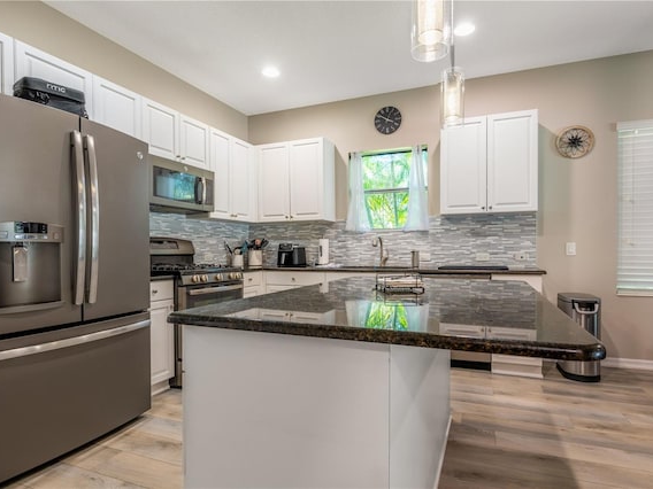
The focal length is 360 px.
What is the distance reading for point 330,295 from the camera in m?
1.47

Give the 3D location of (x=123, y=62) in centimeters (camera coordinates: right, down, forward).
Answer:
(-177, -160, 319)

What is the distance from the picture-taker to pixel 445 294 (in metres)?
1.44

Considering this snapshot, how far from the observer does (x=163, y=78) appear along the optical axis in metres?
3.59

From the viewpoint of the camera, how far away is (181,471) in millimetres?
1827

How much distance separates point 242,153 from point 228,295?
5.84 feet

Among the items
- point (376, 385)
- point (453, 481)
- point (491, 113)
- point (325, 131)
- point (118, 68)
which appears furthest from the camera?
point (325, 131)

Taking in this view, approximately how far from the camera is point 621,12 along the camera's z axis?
2679 mm

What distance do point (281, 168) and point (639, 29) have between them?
11.7 feet

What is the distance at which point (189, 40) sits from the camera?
121 inches

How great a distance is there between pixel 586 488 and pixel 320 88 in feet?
13.0

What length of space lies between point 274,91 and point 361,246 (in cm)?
205

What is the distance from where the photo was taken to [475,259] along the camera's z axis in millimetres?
3755

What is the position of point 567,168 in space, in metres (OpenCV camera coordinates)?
(2.40, -0.76, 3.48)

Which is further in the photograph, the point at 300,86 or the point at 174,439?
the point at 300,86

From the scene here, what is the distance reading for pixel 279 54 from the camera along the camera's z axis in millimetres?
3297

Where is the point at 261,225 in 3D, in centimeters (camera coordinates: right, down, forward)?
(-86, -25, 478)

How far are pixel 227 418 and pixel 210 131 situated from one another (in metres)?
3.24

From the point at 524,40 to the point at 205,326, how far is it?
351 cm

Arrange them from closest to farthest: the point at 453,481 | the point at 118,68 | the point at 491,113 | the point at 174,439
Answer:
1. the point at 453,481
2. the point at 174,439
3. the point at 118,68
4. the point at 491,113

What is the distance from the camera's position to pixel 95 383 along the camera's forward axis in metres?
2.08

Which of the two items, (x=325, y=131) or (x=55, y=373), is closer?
(x=55, y=373)

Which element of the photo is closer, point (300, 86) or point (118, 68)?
point (118, 68)
